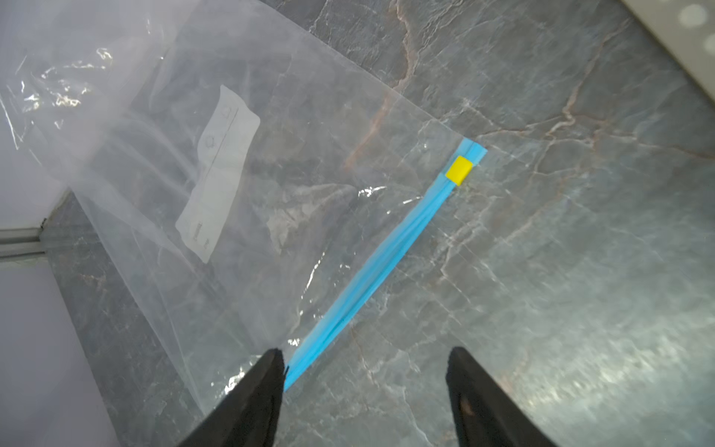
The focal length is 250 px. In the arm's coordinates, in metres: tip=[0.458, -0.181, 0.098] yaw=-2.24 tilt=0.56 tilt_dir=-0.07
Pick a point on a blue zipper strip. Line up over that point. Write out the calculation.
Blue zipper strip: pixel (383, 259)
Where the gripper would land: (400, 297)
Gap right in the image ≈ -0.011 m
Gap up in the image ≈ 0.025 m
Image right, in the arm's axes = (cos(yaw), sin(yaw)) = (cos(-2.24), sin(-2.24)) = (-0.620, -0.784)
Image up, in the arm's axes = (-sin(yaw), cos(yaw)) = (0.784, -0.620)
Move = gap right × image right + gap up × image up = -0.011 × (-0.620, -0.784) + 0.025 × (0.784, -0.620) = (0.026, -0.007) m
New position = tip + move = (0.458, -0.181) + (0.026, -0.007) = (0.484, -0.188) m
Distance to move = √(0.026² + (-0.007)²) = 0.027 m
Lined up already (within 0.02 m)? 0.027 ≥ 0.02, so no
